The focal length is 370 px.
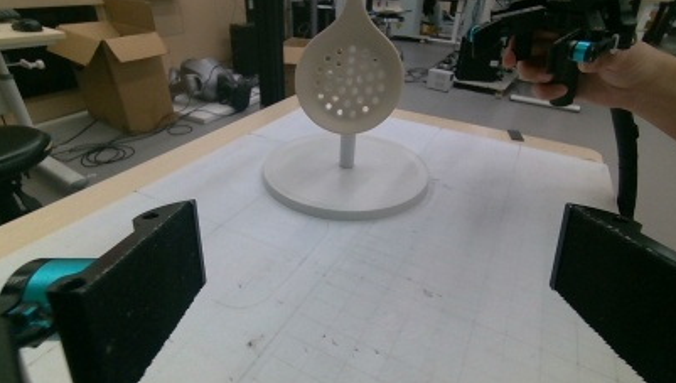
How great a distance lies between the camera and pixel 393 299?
0.983ft

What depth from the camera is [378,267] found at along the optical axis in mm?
331

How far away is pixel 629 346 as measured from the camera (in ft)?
0.251

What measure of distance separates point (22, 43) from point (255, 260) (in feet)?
4.592

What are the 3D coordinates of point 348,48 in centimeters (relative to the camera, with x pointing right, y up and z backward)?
(1.0, 13.6, -34.9)

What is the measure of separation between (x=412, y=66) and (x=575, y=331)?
3711 millimetres

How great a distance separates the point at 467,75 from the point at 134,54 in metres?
2.484

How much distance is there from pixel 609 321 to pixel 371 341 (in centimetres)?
20.4

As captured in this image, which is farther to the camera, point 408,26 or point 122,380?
point 408,26

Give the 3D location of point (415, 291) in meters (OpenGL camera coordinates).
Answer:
(0.066, -0.084, -0.308)

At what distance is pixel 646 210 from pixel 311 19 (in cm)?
310.8

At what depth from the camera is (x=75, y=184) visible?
1500mm

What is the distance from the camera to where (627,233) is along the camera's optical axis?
78 mm

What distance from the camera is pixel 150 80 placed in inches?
80.22

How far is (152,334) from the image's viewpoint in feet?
0.252

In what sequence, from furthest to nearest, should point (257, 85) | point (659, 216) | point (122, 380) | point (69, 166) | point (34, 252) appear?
point (257, 85)
point (69, 166)
point (659, 216)
point (34, 252)
point (122, 380)

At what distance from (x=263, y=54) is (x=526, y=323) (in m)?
1.403

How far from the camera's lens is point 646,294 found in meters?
0.072

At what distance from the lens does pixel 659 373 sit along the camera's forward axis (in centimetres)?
7.0

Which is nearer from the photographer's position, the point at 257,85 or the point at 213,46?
the point at 257,85

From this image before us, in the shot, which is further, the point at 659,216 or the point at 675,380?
the point at 659,216

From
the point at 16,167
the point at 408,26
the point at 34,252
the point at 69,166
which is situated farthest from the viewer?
the point at 408,26

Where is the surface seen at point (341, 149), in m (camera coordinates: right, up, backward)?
(0.004, 0.052, -0.457)
